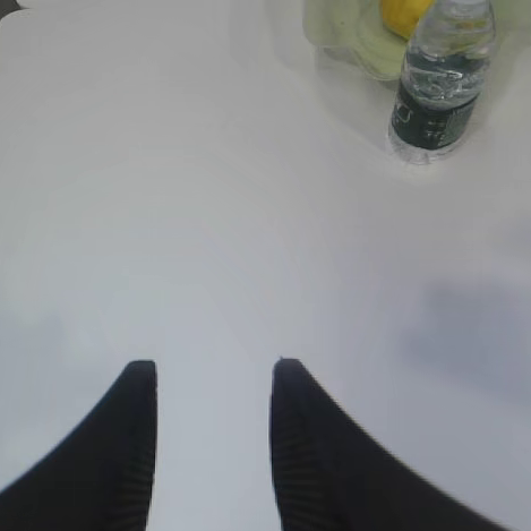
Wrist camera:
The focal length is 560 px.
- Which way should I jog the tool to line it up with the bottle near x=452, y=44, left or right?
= right
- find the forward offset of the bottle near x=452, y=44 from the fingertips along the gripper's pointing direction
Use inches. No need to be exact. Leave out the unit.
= 12
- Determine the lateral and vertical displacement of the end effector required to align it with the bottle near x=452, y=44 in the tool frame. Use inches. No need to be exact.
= right by 6 / up by 3
